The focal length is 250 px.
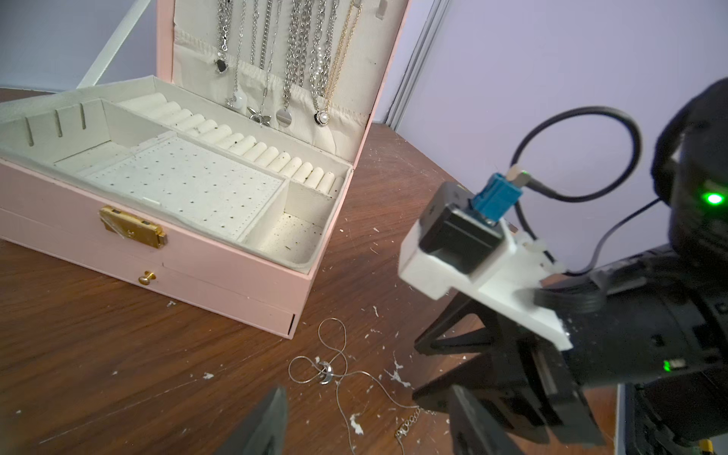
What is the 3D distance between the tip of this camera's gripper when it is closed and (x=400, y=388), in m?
0.147

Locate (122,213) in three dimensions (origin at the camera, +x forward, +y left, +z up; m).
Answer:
(0.160, 0.153, 0.019)

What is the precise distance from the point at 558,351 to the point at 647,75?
2.011 feet

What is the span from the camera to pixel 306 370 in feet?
0.670

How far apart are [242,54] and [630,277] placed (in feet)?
1.217

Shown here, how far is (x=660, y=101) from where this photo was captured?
17.77 inches

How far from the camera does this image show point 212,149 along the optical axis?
9.66 inches

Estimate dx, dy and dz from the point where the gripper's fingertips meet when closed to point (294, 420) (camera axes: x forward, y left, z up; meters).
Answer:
(0.084, 0.050, -0.065)

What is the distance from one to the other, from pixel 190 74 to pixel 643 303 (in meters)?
0.422

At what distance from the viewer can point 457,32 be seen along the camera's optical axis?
0.622 meters

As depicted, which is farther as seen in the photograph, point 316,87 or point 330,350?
point 316,87

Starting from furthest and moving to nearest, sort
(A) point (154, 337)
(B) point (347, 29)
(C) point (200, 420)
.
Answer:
(B) point (347, 29) > (A) point (154, 337) > (C) point (200, 420)

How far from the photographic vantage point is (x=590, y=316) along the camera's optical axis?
13.9 centimetres

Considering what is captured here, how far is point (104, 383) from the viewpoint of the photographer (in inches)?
6.18

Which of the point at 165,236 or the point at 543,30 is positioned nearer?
the point at 165,236

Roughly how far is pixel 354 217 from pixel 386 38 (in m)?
0.198

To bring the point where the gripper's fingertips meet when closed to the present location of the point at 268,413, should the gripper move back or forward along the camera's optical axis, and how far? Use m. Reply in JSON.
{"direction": "back", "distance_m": 0.019}

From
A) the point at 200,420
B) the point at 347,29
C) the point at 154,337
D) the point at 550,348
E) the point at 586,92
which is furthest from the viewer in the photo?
the point at 586,92

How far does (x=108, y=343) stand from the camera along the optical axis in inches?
6.74

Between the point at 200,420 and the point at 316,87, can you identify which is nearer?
the point at 200,420

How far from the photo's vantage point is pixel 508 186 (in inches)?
4.38

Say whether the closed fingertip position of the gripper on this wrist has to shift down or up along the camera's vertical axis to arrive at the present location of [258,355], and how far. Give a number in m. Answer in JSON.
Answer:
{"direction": "down", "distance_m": 0.031}

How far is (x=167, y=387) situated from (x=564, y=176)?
72.8cm

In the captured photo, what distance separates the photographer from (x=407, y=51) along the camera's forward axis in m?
0.683

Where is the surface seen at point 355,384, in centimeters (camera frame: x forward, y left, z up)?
(21.1, 0.8, -10.8)

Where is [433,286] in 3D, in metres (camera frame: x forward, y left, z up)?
(0.128, -0.035, -0.020)

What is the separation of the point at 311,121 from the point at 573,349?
0.307 m
